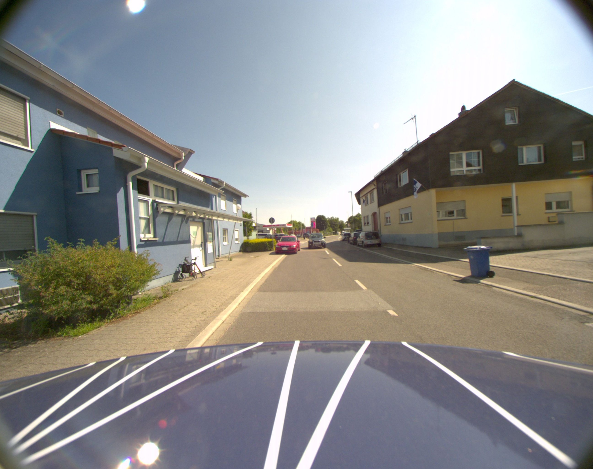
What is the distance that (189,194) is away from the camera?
8.72m

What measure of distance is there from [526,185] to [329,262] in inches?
606

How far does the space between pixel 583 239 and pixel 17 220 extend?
21.3 m

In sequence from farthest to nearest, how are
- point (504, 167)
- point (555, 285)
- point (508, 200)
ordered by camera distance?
point (508, 200) > point (504, 167) > point (555, 285)

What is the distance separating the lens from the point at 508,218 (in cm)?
1493

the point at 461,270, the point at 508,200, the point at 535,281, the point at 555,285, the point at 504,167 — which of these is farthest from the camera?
the point at 508,200

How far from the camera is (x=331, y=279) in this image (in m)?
7.77

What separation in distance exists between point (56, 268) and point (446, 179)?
60.4 feet

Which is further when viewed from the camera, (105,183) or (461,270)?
(461,270)

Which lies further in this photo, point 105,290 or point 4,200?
point 4,200

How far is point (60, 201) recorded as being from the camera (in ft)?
17.9

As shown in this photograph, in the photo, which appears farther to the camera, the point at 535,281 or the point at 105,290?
the point at 535,281

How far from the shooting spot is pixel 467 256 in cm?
648

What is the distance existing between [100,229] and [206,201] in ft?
16.2

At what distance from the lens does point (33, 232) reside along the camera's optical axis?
4956mm

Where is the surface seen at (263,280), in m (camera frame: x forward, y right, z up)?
(7.90, -1.28, -1.64)

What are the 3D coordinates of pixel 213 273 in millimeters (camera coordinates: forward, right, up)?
(9667, -3892, -1687)

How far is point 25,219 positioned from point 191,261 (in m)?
4.67

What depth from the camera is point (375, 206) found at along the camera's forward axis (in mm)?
25336

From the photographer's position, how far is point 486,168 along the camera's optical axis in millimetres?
14072

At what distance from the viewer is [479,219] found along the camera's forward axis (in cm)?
1530

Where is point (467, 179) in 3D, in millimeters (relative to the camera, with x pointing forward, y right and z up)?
(14107, 11478, 3901)

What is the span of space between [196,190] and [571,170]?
22935 millimetres
